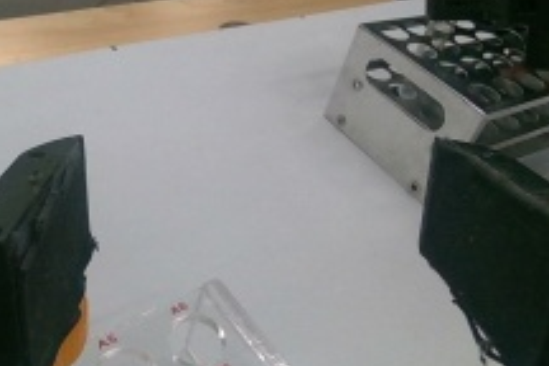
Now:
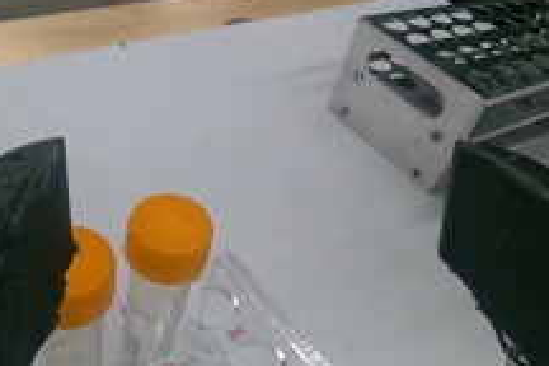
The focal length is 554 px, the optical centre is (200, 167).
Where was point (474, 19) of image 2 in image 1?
[476, 28]
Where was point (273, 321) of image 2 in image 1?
[260, 355]
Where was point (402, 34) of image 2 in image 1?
[402, 42]
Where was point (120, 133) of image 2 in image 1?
[109, 141]
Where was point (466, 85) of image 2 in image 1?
[467, 97]
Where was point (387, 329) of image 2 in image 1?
[382, 353]
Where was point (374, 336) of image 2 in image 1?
[369, 361]
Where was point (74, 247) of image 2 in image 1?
moved
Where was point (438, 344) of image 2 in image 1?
out of view
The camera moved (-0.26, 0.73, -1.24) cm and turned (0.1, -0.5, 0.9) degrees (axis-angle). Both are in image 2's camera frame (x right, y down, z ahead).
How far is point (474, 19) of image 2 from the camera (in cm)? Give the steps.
Match in image 1: (476, 28)
Lens distortion: small
Corrected for the turn = (476, 28) rotated by (-0.1, 0.5, -0.9) degrees = (480, 24)
Disparity in x = 480 − 474 = 6 px, too small to triangulate
Depth by eye ≈ 39.2 cm
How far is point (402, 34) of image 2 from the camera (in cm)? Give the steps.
Match in image 1: (402, 42)
Lens distortion: small
Corrected for the turn = (402, 42) rotated by (-0.1, 0.5, -0.9) degrees = (405, 39)
Disparity in y = 39 − 34 = 5 px, too small to triangulate
Depth by eye ≈ 35.6 cm
